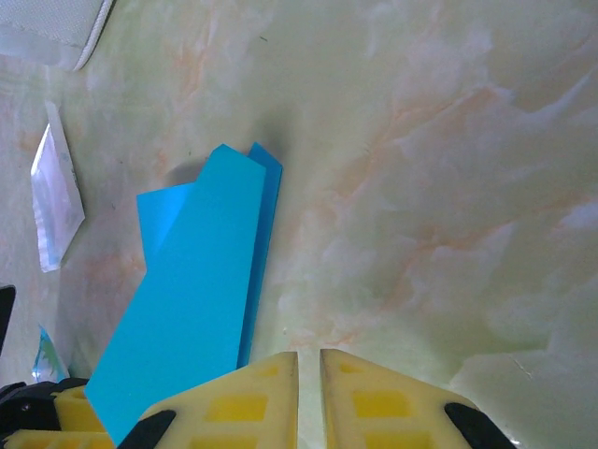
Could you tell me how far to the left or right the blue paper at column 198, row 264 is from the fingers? left by 3.7 cm
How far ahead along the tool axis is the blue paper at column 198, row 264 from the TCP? 3.7 cm
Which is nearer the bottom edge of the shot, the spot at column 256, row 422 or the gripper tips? the spot at column 256, row 422
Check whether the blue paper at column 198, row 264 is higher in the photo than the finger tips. yes
